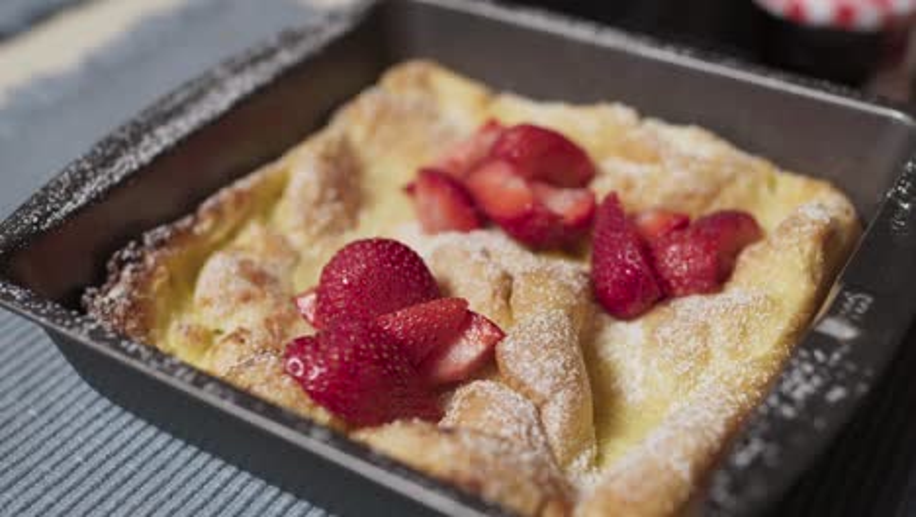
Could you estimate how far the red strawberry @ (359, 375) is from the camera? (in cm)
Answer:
Roughly 43 cm
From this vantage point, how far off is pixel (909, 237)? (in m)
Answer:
Roughly 0.45 m
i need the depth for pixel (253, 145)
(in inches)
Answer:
Roughly 22 in
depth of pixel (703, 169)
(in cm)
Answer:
Roughly 53 cm
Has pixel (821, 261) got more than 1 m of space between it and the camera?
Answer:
No
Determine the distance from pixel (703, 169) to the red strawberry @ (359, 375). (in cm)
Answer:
Roughly 16 cm
